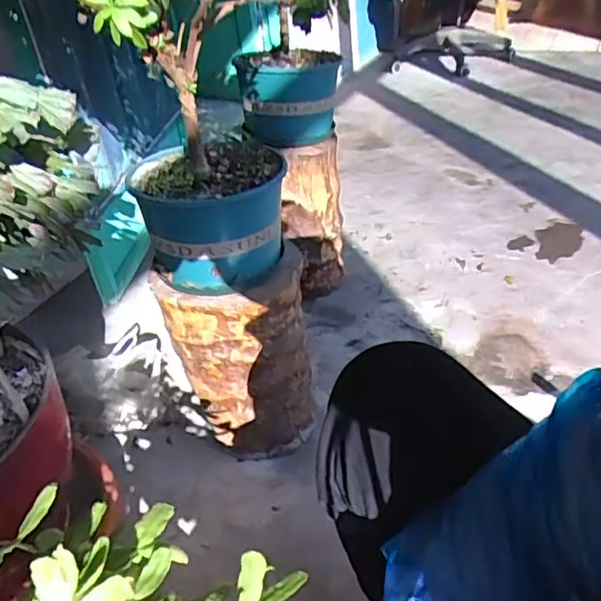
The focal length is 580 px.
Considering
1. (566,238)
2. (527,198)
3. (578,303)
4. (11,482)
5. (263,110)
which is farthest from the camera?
(527,198)

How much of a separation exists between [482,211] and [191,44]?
1.06 metres

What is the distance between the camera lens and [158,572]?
0.40 meters

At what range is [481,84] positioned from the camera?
2.38m

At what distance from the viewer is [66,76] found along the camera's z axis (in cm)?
109.8

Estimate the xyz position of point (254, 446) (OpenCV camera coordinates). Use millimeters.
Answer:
(-73, 231, 914)

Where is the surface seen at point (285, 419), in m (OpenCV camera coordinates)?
(-0.023, 0.183, 0.893)

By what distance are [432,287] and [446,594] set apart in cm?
96.3

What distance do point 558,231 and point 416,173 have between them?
1.630ft

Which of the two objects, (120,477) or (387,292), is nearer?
(120,477)

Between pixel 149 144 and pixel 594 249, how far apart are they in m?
1.07

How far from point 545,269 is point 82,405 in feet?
3.26

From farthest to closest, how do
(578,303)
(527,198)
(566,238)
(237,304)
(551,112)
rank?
(551,112), (527,198), (566,238), (578,303), (237,304)

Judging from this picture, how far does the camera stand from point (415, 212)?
155.0cm

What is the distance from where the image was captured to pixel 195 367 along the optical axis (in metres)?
0.83

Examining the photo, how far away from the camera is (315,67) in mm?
1004

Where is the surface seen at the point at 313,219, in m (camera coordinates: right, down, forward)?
(0.027, -0.161, 1.144)

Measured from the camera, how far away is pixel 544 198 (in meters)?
1.60

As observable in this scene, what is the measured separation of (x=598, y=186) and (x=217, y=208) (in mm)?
1322

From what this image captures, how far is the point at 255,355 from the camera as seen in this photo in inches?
31.96

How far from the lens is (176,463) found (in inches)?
36.79

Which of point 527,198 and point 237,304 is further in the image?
point 527,198

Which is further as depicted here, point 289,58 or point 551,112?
point 551,112
